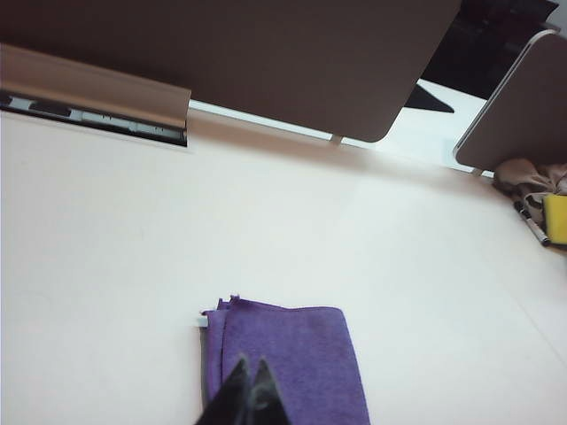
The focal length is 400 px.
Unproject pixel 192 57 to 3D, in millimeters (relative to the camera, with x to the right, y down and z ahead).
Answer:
(-162, -258, 664)

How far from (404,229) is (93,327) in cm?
49.7

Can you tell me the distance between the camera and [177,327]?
390mm

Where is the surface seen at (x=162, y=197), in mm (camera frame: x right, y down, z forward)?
(-169, -21, 528)

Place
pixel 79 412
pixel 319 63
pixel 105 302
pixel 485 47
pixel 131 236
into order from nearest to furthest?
pixel 79 412, pixel 105 302, pixel 131 236, pixel 319 63, pixel 485 47

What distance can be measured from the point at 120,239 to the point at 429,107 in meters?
1.155

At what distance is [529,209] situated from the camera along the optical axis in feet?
2.943

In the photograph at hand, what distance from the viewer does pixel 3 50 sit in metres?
0.579

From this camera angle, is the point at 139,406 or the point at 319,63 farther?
the point at 319,63

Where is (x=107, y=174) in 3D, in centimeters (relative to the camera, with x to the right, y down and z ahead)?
(-23.9, -5.1, 52.6)

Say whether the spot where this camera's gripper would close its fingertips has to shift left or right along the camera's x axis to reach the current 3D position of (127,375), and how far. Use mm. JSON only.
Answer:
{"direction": "left", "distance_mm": 128}

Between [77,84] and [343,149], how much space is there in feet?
1.635

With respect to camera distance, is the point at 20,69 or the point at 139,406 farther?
the point at 20,69

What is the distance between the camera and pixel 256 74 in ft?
2.316

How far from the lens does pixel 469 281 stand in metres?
0.634

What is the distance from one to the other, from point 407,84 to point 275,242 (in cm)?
44.9

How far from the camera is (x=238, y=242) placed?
515 millimetres

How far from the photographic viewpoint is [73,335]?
34.8 centimetres

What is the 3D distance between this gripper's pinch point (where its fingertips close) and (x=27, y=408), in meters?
0.290

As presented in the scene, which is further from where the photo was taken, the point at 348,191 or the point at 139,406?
the point at 348,191

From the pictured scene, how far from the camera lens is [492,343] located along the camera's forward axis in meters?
0.540

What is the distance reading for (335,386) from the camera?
37.7cm

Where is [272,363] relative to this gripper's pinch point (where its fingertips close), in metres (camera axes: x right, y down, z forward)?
(-0.008, 0.104, 0.287)

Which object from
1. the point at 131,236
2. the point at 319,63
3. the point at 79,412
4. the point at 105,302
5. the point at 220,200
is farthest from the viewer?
the point at 319,63

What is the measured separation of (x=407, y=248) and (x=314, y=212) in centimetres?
16.2

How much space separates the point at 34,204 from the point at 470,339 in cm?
55.3

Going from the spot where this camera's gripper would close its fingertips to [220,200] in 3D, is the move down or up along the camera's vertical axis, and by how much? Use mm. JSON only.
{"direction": "up", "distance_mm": 56}
